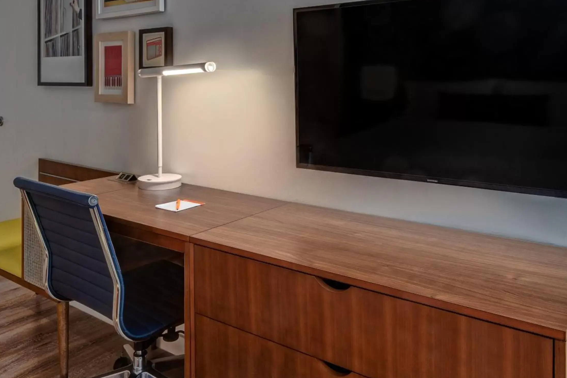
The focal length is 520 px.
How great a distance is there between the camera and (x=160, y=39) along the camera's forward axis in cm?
230

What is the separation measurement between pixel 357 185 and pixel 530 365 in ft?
2.99

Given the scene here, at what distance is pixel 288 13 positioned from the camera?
74.1 inches

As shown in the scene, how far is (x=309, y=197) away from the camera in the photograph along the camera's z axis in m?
1.91

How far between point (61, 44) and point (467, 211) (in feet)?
7.50

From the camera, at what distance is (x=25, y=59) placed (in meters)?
3.10

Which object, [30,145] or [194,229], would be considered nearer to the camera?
[194,229]

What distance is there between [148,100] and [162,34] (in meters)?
0.31

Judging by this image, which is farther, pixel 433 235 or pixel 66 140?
pixel 66 140

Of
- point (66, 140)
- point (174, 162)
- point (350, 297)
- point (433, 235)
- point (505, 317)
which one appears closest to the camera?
point (505, 317)

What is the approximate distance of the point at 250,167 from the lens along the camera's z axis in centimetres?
206

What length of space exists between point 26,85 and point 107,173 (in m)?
0.94

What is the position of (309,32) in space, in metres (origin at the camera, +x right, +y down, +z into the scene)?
(0.08, -0.50, 1.71)

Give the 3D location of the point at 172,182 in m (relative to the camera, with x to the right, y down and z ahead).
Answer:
(-0.46, -0.03, 2.18)

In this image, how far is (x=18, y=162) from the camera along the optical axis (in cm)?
322

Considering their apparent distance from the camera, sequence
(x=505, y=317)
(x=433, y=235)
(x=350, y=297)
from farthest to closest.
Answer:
(x=433, y=235), (x=350, y=297), (x=505, y=317)

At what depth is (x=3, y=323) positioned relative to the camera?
2683 mm

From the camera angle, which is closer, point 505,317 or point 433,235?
point 505,317

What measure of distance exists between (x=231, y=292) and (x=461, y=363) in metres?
0.65

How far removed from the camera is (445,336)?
42.4 inches

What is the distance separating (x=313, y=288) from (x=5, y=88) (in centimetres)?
277

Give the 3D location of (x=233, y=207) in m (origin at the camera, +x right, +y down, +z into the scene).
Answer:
(-0.18, 0.07, 1.88)

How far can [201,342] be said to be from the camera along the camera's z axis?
156cm
